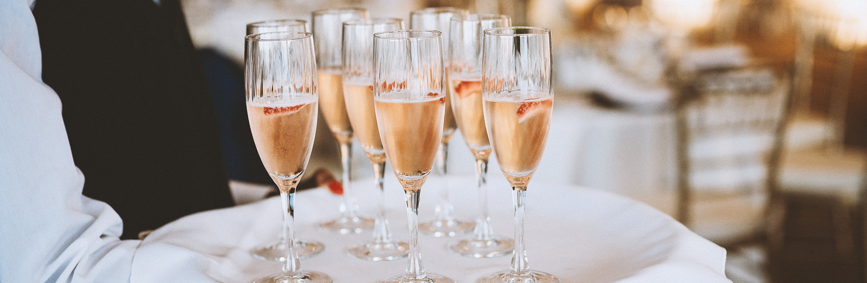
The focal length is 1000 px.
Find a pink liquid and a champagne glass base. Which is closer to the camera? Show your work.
Pink liquid: at (411, 134), depth ≈ 79.6 cm
Champagne glass base: at (281, 251), depth ≈ 91.6 cm
Compare the depths: 79.6 < 91.6
Answer: pink liquid
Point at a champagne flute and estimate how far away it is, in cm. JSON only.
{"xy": [474, 121], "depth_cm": 90.1}
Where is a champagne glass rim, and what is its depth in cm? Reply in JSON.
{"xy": [278, 36], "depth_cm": 85.4}
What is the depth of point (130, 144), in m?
1.000
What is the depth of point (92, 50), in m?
0.981
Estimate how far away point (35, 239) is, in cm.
79.5
